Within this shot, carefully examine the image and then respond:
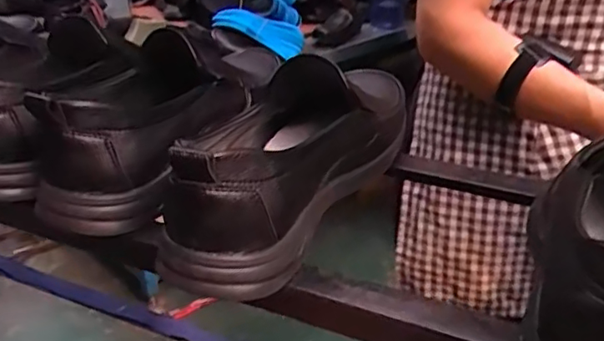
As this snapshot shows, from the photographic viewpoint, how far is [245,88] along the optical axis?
476 millimetres

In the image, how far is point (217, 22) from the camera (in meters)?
1.549

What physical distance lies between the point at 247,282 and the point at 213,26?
4.330ft

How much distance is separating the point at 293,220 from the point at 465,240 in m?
0.469

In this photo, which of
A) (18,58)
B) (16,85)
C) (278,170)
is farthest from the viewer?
(18,58)

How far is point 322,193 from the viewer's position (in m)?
0.390

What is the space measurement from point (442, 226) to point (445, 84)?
0.186 m

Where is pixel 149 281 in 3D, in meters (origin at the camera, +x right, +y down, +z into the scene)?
(-0.459, 0.333, 1.728)

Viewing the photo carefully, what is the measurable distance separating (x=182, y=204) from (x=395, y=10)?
1807mm

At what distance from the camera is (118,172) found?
393mm

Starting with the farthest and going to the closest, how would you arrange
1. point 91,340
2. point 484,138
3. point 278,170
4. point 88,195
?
1. point 91,340
2. point 484,138
3. point 88,195
4. point 278,170

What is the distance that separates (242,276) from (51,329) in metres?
1.497

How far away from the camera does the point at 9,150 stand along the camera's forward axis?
0.419 meters

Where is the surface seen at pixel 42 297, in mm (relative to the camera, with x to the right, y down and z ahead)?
(-749, 365, 1658)

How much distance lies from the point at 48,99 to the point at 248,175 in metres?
0.138

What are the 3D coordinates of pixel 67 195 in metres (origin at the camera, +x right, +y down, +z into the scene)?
(-0.154, 0.016, 0.378)

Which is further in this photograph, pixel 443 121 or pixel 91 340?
pixel 91 340

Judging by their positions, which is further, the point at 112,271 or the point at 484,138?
the point at 112,271

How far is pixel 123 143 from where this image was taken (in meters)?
0.391

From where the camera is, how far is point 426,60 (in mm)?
763

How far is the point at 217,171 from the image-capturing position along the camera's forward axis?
0.981 ft

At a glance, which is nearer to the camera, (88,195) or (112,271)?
(88,195)

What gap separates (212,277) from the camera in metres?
0.319
